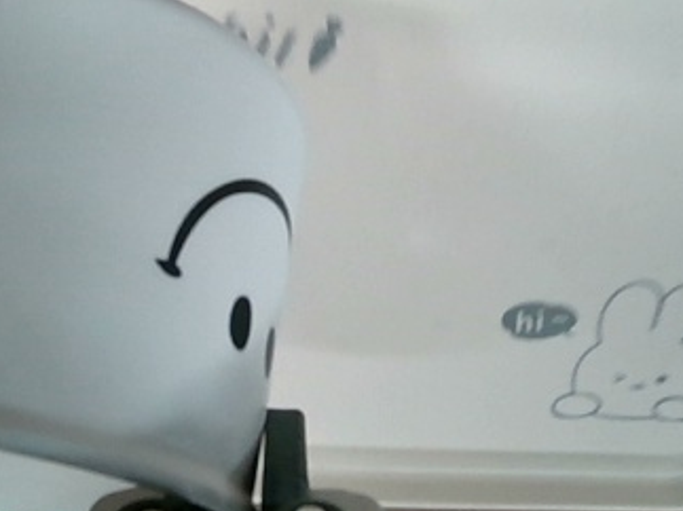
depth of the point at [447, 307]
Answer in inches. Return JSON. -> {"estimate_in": 11.8}
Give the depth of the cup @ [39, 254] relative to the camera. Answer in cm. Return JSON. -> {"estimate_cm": 11.2}
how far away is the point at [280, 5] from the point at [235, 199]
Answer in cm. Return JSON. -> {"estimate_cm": 12.2}
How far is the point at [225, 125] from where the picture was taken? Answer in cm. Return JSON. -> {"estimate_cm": 13.6}
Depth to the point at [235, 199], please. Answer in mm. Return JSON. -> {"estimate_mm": 135}
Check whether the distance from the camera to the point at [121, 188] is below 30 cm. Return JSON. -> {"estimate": true}
